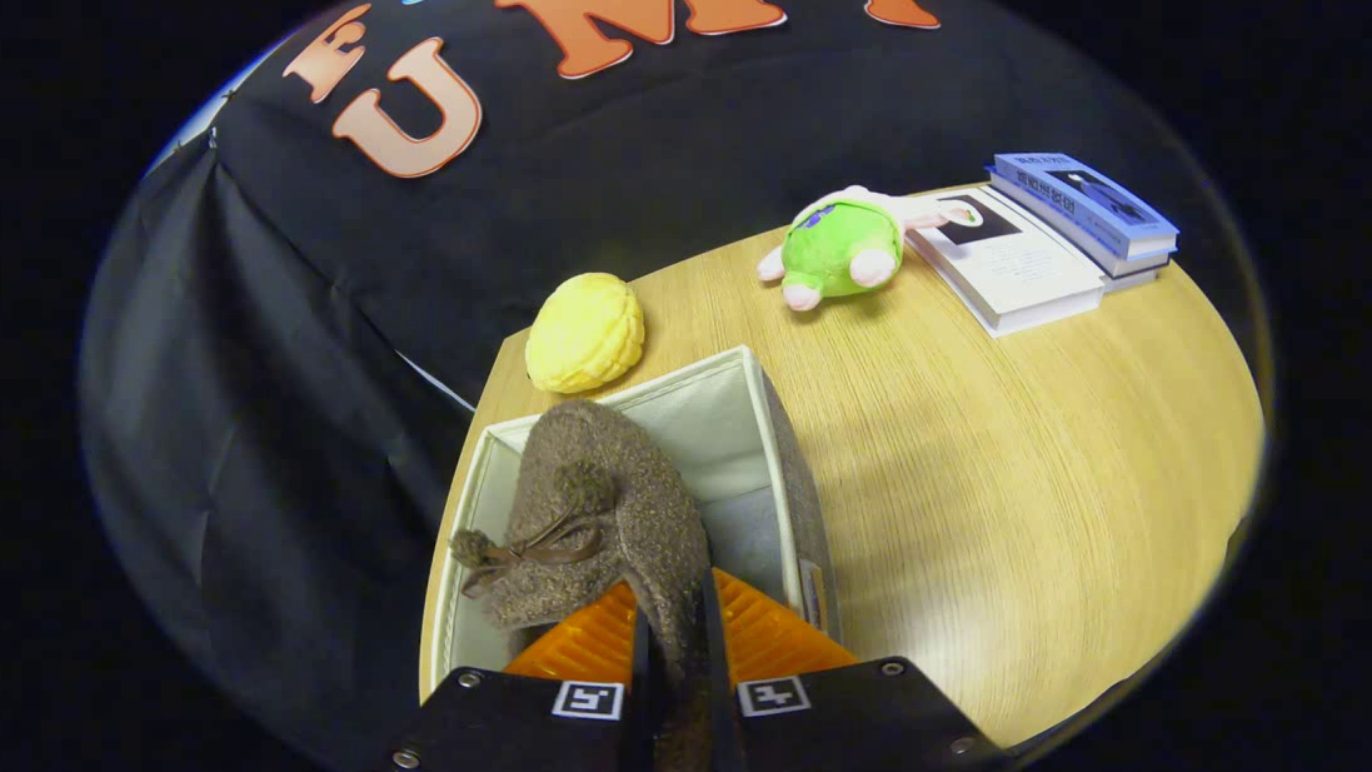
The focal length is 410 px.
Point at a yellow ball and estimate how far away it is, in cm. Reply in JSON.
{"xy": [587, 334], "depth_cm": 42.6}
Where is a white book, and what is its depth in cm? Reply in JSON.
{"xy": [1014, 299], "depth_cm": 26.7}
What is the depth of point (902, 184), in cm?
50.7
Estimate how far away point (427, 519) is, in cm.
71.3
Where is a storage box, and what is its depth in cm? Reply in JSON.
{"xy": [708, 409], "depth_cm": 22.1}
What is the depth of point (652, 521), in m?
0.142
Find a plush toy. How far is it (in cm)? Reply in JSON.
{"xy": [837, 255], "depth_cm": 32.9}
